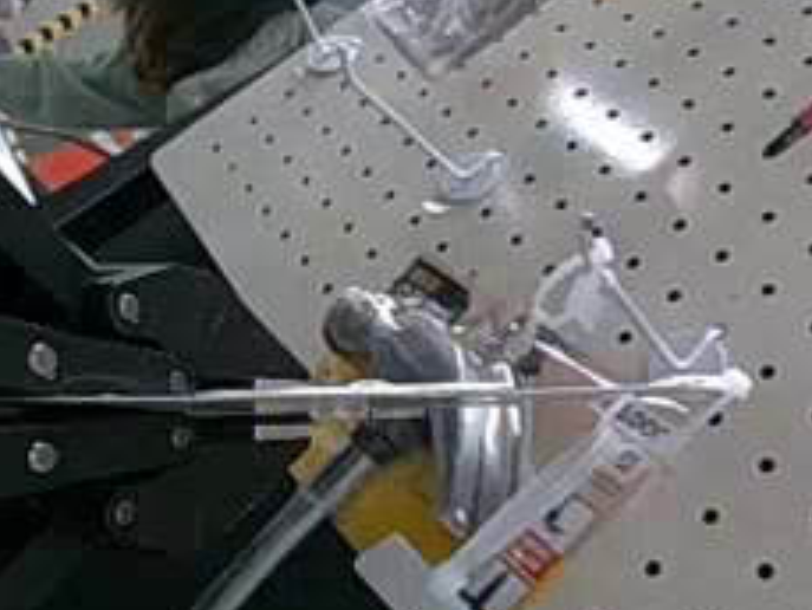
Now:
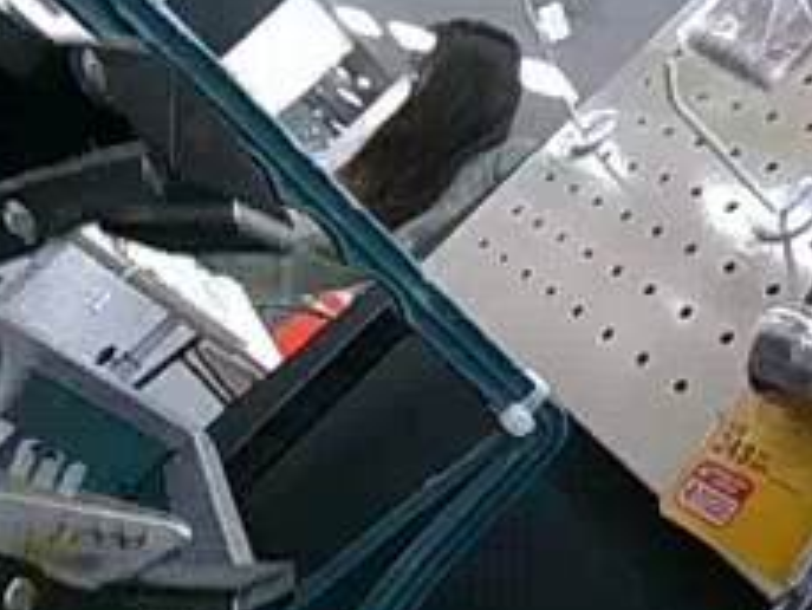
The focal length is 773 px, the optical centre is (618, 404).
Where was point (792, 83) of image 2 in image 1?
[509, 56]
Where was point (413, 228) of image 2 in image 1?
[202, 82]
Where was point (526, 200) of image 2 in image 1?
[262, 113]
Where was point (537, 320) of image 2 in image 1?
[248, 236]
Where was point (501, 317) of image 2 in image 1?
[218, 226]
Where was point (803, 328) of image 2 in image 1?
[363, 307]
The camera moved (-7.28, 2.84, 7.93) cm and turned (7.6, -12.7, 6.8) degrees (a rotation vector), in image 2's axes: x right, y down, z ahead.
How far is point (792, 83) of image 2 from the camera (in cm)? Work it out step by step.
Same point in image 1: (509, 56)
Lens distortion: small
With the camera's turn undone = (509, 56) rotated by (-7.6, 12.7, -6.8) degrees = (650, 181)
Shift in x = 650 - 792 = -142 px
Pixels from centre = 650 - 618 = 32 px
Depth = (focal length × move right - pixels from centre × move ahead) / shift = (773 × (-7.28) - 32 × 7.93) / (-142) = (-5627.44 - 253.76) / (-142) = -5881.2 / (-142) = 41.4 cm
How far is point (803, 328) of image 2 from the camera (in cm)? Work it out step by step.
Same point in image 1: (363, 307)
Lens distortion: small
With the camera's turn undone = (363, 307) rotated by (-7.6, 12.7, -6.8) degrees = (540, 432)
Shift in x = 540 - 803 = -263 px
Pixels from centre = 540 - 618 = -78 px
Depth = (focal length × move right - pixels from centre × move ahead) / shift = (773 × (-7.28) - (-78) × 7.93) / (-263) = (-5627.44 - (-618.54)) / (-263) = -5008.9 / (-263) = 19.0 cm
